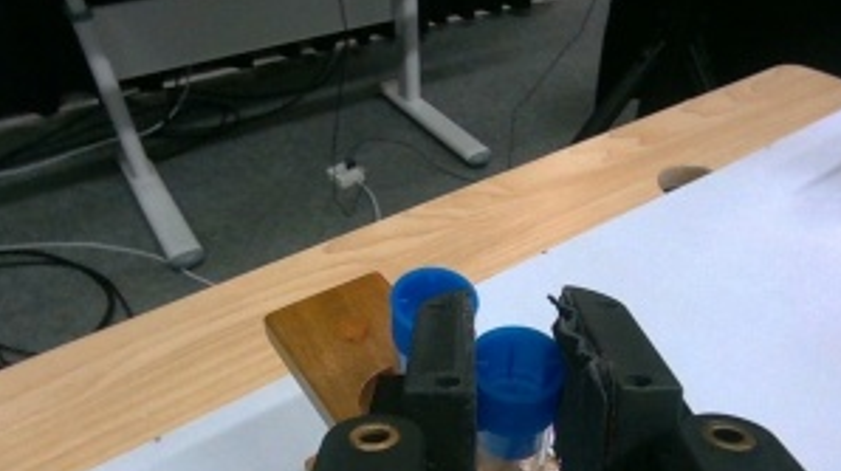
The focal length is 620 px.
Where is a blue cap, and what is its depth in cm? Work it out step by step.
Pixel: (520, 370)
Opposite edges: (519, 328), (519, 458)
Span in pixels = 458 - 328 = 130 px
Real span ≈ 2.0 cm
Distance = focal length * real span / span in pixels = 620 * 2.0 / 130 = 9.5 cm
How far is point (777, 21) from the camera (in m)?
1.178
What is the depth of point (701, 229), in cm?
33.8
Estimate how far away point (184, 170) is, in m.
1.537
